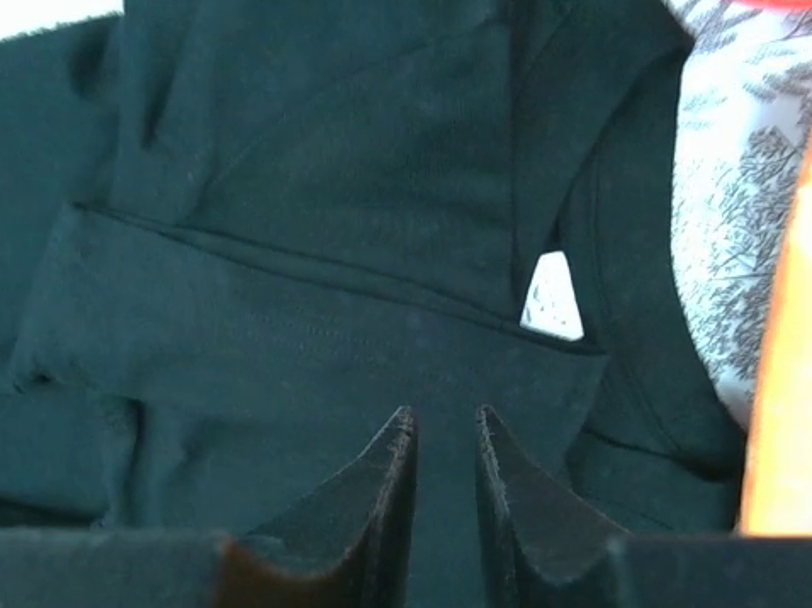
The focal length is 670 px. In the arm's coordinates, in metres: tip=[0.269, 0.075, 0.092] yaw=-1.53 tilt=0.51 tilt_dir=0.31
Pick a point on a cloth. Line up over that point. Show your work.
Cloth: pixel (233, 218)
Spot straight below the gripper: (475, 327)
Error right in the image: about -0.076 m
Error up in the image: about 0.030 m
Image right, in the arm's axes = (cos(yaw), sin(yaw)) = (cos(-1.53), sin(-1.53)) = (0.041, -0.999)
Image up, in the arm's axes = (-sin(yaw), cos(yaw)) = (0.999, 0.041)
Move = error right * image right + error up * image up = -0.076 * (0.041, -0.999) + 0.030 * (0.999, 0.041) = (0.027, 0.077) m
Target = tip + move = (0.269, 0.075) + (0.027, 0.077) = (0.296, 0.152) m
Distance to move = sqrt(0.027^2 + 0.077^2) = 0.082 m
Already lined up (within 0.02 m)? 0.082 >= 0.02, so no
